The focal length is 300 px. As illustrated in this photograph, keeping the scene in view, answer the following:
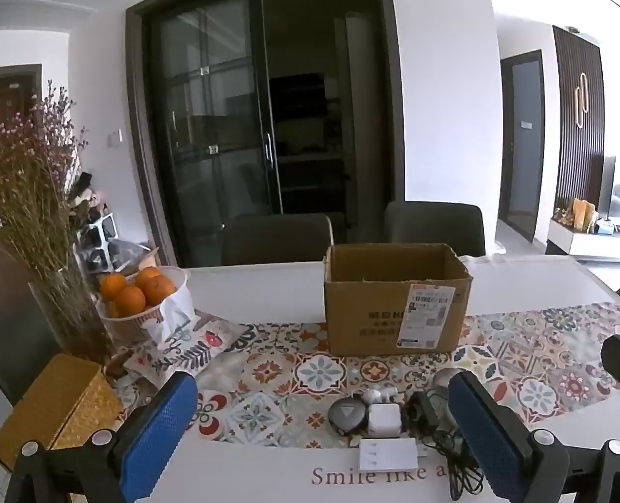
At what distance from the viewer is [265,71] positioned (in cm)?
148.5

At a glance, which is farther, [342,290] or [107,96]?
[107,96]

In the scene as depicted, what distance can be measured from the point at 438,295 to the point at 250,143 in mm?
1516

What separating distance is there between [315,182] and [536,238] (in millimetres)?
2419

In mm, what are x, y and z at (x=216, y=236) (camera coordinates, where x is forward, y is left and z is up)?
(1935, 614, 108)

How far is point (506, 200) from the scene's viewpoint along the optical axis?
339.5 cm

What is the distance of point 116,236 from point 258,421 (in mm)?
1927

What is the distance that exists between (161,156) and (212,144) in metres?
0.36

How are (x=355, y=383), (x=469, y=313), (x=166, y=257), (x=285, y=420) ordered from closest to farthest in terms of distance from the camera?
(x=285, y=420) < (x=355, y=383) < (x=469, y=313) < (x=166, y=257)

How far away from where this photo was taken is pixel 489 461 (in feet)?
0.21

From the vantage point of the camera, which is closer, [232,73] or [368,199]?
[232,73]

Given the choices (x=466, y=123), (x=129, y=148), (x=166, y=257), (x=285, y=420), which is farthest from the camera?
(x=166, y=257)

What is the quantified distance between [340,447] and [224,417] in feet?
0.60

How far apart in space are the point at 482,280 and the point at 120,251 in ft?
6.48

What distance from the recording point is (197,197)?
5.995ft

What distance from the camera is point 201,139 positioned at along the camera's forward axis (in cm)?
167.7

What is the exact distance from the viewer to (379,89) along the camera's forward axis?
5.144ft

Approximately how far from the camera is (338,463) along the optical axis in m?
0.32

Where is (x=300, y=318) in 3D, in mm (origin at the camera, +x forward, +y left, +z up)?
(633, 20, -141)

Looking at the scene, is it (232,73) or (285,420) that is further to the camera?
(232,73)

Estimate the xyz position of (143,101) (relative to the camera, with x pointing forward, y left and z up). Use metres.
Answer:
(1.520, 1.030, 0.962)

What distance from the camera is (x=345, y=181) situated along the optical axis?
183.8 cm

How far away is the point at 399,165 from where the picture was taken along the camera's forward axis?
1535mm
